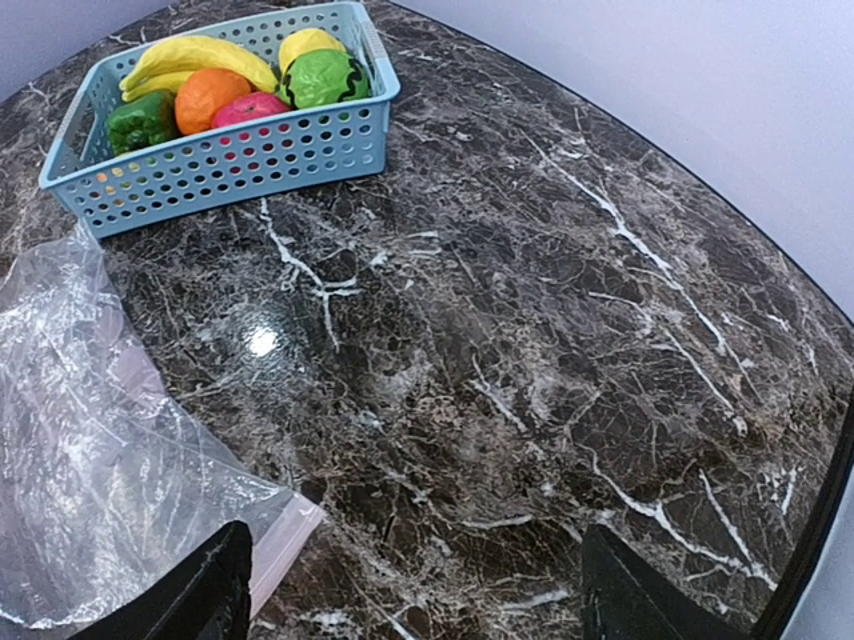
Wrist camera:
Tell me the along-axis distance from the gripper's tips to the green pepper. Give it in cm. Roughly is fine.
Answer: 30 cm
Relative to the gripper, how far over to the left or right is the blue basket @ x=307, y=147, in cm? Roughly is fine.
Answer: left by 8 cm
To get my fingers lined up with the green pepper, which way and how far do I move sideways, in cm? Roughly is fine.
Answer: left by 24 cm
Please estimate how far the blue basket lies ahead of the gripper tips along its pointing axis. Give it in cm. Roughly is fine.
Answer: 29 cm
